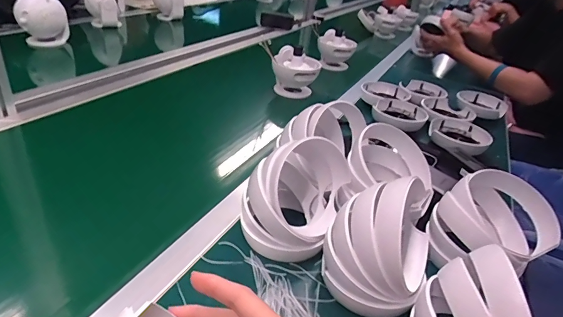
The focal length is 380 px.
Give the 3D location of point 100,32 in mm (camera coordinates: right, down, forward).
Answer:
(-617, -429, 1299)

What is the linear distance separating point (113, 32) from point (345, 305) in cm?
124.7

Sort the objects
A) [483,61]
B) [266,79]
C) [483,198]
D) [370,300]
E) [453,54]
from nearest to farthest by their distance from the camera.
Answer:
[370,300], [483,198], [266,79], [483,61], [453,54]

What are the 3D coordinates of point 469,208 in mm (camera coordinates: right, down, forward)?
(213, 57, 432)

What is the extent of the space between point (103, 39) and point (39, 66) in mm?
284

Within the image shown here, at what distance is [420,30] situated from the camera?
1.420m

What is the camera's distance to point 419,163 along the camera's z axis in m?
0.532

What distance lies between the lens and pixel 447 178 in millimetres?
571

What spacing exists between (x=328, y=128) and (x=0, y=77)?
0.570m

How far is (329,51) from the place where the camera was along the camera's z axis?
1162mm

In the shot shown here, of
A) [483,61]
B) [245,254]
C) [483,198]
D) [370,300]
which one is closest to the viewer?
[370,300]

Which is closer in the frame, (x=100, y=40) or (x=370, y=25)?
(x=100, y=40)

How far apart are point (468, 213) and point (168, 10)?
1.378 meters

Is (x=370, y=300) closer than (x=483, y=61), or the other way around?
(x=370, y=300)

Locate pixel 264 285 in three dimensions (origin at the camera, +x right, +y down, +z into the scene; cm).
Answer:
(-1.8, 14.0, 41.9)

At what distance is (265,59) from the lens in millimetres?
898

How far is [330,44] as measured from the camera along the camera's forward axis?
1.185 metres

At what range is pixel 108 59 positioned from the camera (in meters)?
1.325

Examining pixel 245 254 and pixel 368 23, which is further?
pixel 368 23

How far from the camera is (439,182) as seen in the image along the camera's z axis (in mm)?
566

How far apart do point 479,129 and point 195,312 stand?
740mm

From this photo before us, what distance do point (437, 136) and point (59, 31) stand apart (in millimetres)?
1044

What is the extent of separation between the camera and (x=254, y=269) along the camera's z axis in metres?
0.438
